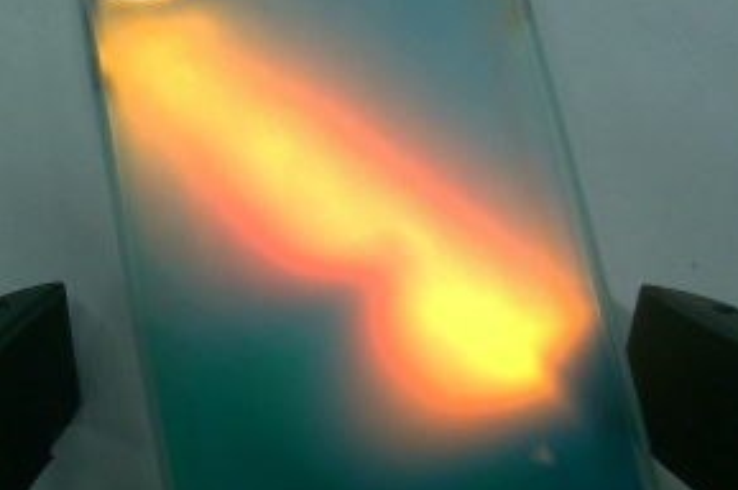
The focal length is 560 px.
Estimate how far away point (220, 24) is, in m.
0.102
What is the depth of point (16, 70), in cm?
10.3
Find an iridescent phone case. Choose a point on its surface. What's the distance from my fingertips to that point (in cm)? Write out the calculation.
Where the fingertips would meet: at (336, 307), depth ~ 11.2 cm
Iridescent phone case: at (386, 371), depth ~ 8.5 cm
Ahead = object depth - fingertip depth = 8.5 - 11.2 = -2.7 cm
Right of the fingertips ~ 0.6 cm
Down from the fingertips ~ 0.8 cm
Straight-line distance = sqrt(ahead**2 + right**2 + down**2) = sqrt((-2.7)**2 + 0.6**2 + 0.8**2) = 2.9 cm
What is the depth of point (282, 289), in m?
0.087
